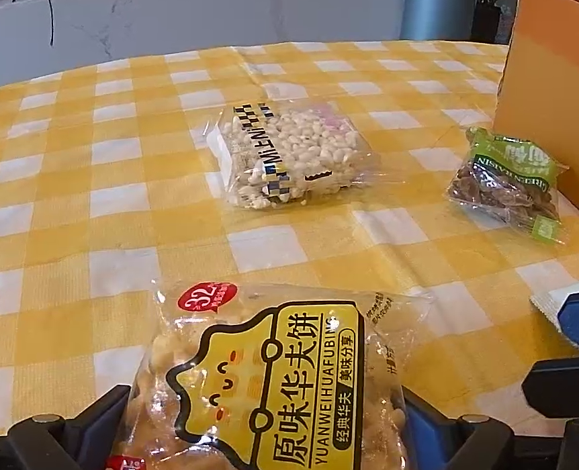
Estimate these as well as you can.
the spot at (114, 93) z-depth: 36 cm
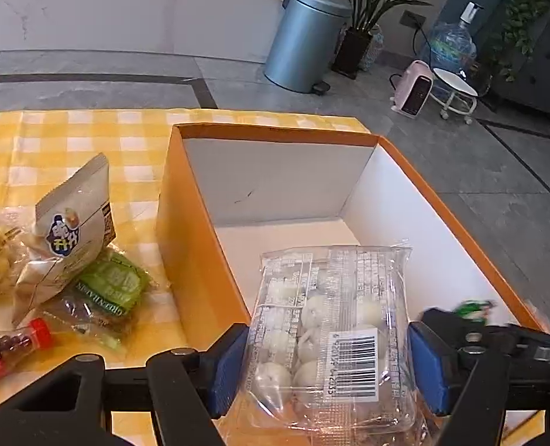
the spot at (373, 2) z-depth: 180 cm
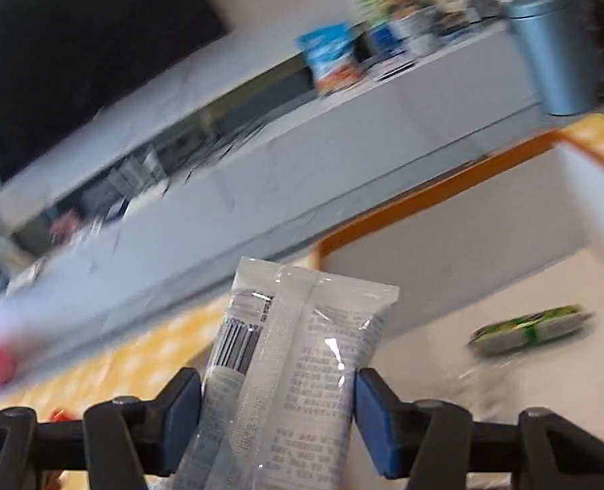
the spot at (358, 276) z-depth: 39 cm
